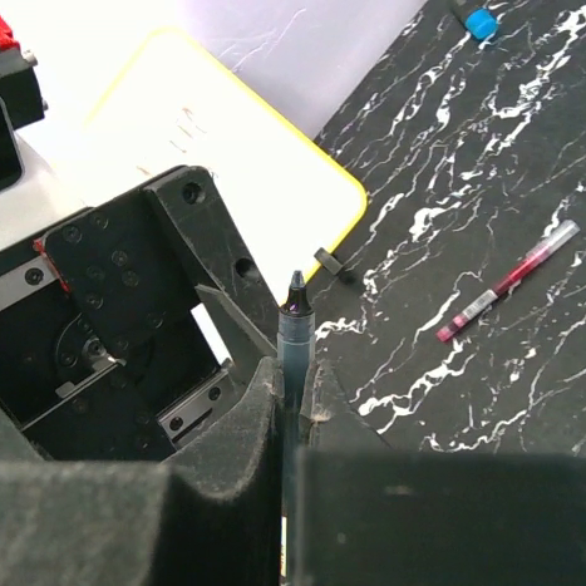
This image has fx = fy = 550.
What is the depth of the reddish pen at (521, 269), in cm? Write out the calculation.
Real size ≈ 14.2 cm
Edge pixels: (439, 339), (575, 223)
Apparent size = sqrt((575 - 439)^2 + (339 - 223)^2) = 179 px
Distance from the camera = focal length * real size / apparent size = 550 * 14.2 / 179 = 43.6 cm
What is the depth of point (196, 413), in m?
0.215
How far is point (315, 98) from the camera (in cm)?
73.4
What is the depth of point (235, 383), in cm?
22.7
